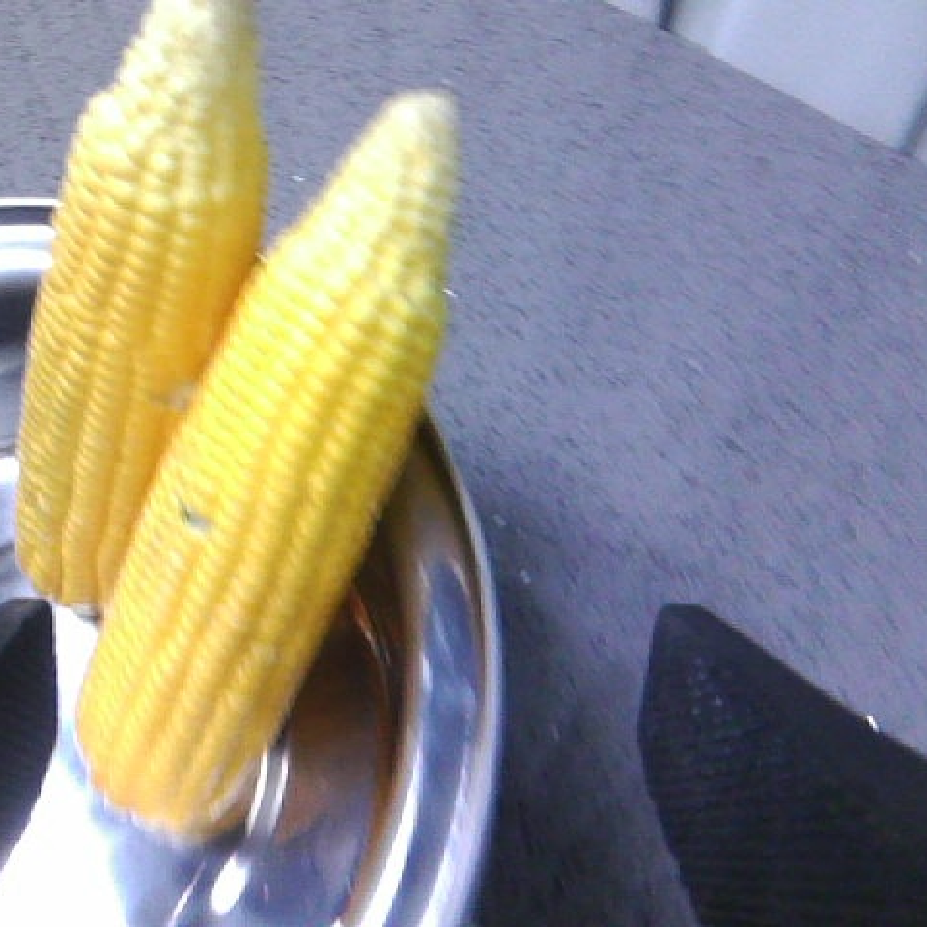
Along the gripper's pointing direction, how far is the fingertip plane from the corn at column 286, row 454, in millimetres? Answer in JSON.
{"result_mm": 66}

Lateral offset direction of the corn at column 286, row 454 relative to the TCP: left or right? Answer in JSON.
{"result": "left"}

